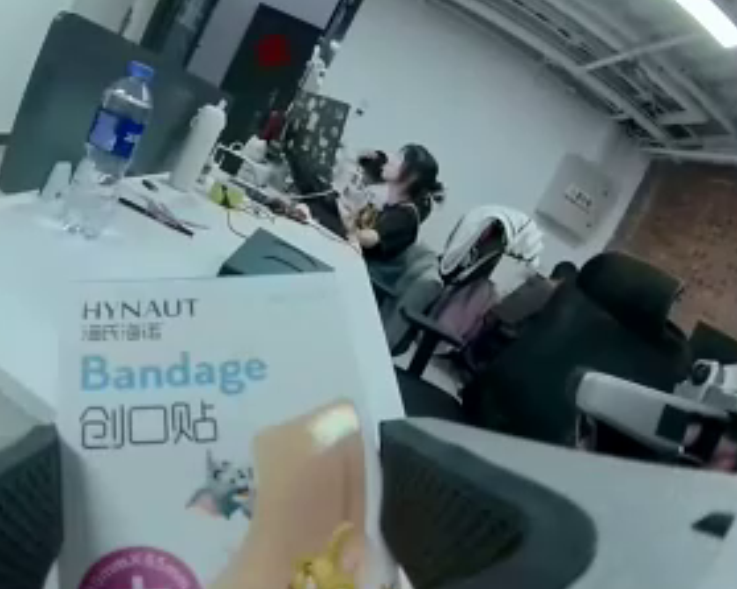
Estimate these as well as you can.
- range to the small package at <217, 508>: 0.3 ft.
- direct distance the small package at <217, 508>–the surface at <553, 104>: 15.3 ft.
- range the surface at <558, 228> to the surface at <133, 11>: 15.7 ft.
- the surface at <558, 302> depth (from camera): 4.4 ft.
